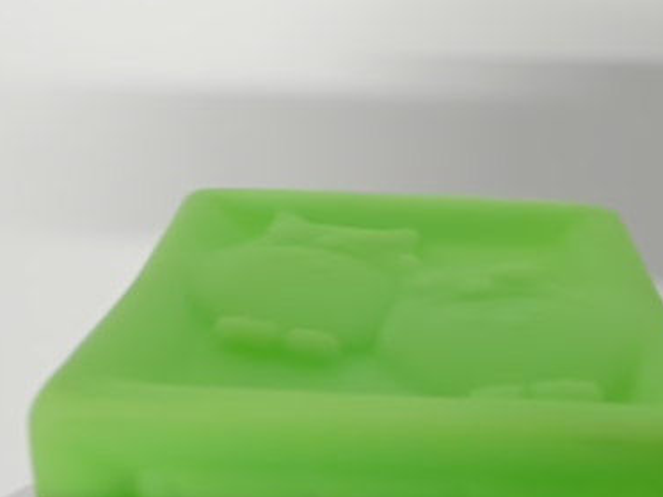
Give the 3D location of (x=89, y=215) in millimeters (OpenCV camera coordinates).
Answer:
(-62, -9, 240)

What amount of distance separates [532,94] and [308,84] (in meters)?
0.056

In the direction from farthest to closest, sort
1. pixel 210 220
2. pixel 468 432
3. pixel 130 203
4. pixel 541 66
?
pixel 130 203, pixel 541 66, pixel 210 220, pixel 468 432

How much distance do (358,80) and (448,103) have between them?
0.076ft

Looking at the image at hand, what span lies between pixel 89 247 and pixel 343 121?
0.075m

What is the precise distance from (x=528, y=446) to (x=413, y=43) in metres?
0.161

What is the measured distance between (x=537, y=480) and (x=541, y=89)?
0.161 m

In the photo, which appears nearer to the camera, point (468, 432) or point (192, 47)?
point (468, 432)

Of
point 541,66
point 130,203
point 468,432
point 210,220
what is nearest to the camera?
point 468,432

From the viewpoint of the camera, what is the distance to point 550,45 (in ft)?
0.700

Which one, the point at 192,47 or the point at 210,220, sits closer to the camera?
the point at 210,220

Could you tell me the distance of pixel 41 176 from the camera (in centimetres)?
23.7

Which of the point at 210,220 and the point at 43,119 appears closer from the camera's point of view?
the point at 210,220

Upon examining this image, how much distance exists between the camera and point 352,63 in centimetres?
22.0

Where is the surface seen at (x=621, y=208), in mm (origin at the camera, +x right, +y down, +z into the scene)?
(74, -10, 226)

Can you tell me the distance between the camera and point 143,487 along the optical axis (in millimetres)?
74

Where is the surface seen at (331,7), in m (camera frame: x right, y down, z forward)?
(0.000, -0.058, 0.215)

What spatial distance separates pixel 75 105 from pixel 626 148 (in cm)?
13.8

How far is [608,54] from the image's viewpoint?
0.699ft

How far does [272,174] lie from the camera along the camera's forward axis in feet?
0.759

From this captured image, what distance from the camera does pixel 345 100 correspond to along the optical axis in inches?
8.78

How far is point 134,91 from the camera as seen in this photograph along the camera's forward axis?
0.227 m

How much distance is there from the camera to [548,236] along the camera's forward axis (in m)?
0.100
